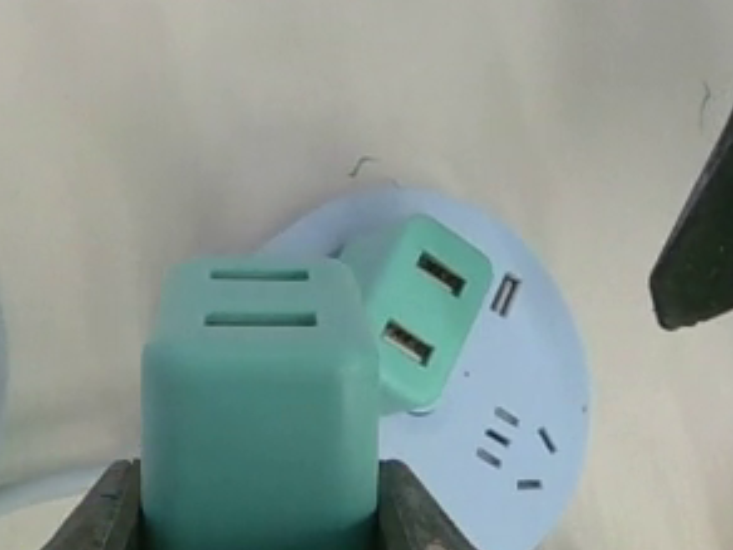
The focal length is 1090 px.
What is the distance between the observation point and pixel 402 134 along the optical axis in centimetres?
33.3

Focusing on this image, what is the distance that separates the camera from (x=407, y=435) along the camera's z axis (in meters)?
0.282

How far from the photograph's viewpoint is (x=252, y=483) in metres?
0.115

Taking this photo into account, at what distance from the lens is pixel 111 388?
280 mm

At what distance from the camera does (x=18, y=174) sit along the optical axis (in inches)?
11.06

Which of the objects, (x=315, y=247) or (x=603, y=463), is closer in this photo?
(x=315, y=247)

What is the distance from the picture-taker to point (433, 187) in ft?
1.097

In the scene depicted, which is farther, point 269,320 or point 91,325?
point 91,325

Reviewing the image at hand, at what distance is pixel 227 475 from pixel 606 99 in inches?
11.15

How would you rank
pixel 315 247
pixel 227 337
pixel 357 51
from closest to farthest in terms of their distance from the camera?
pixel 227 337 → pixel 315 247 → pixel 357 51

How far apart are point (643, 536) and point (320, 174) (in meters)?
0.151

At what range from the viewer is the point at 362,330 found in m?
0.122

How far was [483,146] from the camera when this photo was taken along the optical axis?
34.5 cm

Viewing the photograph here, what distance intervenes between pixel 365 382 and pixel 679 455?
0.859ft

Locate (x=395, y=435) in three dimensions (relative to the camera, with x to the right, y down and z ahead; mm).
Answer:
(7, 42, 279)

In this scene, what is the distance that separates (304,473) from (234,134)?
0.676 ft

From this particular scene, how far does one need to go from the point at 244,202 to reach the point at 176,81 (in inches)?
1.52

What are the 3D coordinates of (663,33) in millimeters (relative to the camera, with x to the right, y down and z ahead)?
(101, -82, 386)

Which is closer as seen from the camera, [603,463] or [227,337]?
[227,337]

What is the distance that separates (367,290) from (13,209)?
0.104 metres

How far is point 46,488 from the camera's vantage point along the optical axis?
0.857ft

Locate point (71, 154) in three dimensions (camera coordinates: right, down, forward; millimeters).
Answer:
(-79, -32, 288)

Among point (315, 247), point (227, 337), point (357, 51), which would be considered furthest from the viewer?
point (357, 51)
